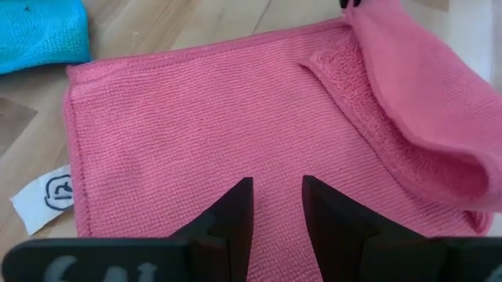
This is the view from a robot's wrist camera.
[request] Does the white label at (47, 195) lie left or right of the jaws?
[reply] left
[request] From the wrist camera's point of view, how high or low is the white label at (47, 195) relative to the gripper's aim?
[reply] 1 centimetre down
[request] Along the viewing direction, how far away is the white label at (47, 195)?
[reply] ~12 centimetres
